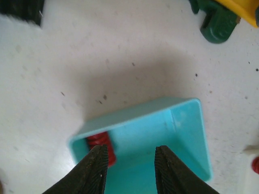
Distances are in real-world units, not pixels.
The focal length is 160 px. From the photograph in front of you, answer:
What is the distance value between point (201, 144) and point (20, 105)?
23.5cm

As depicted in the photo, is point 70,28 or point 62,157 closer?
point 70,28

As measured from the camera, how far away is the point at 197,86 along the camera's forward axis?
245mm

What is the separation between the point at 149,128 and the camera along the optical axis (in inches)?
9.39

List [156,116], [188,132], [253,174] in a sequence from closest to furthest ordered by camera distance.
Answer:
[188,132], [156,116], [253,174]

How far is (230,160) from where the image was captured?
0.930 feet

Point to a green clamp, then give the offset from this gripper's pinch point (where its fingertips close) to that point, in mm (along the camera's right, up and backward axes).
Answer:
[216,24], offset (113, 134, -114)

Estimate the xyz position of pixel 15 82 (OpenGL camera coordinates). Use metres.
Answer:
(-0.147, 0.021, -0.196)

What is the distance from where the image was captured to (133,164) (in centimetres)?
24.4

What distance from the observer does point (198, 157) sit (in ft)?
0.678

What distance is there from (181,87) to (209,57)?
63mm

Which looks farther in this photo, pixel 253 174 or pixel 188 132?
pixel 253 174

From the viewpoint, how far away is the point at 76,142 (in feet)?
0.530

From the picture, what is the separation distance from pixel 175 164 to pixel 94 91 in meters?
0.169

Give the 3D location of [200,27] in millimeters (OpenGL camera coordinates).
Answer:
(100, 106, -230)

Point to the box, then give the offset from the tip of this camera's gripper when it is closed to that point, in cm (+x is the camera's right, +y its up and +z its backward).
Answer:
[182,120], offset (7.0, 0.3, -12.5)

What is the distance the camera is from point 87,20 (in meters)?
0.200

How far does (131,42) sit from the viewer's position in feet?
0.705

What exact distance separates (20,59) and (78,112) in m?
0.096
